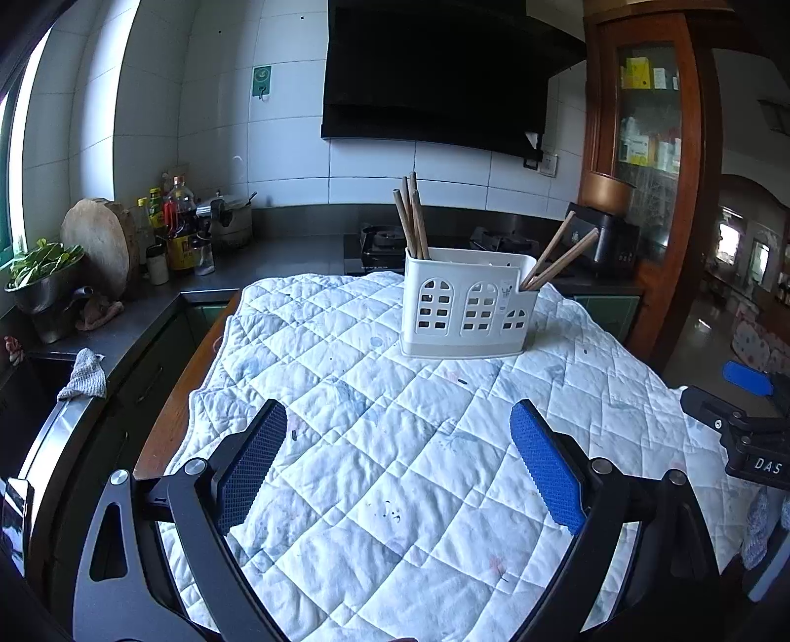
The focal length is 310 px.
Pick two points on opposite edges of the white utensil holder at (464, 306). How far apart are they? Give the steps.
True size: about 15.5 cm
Opposite edges: (466, 357), (473, 250)
Apparent size = sqrt((473 - 466)^2 + (357 - 250)^2) = 107 px
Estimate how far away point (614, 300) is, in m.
0.890
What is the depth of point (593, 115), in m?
0.989
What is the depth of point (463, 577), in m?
0.168
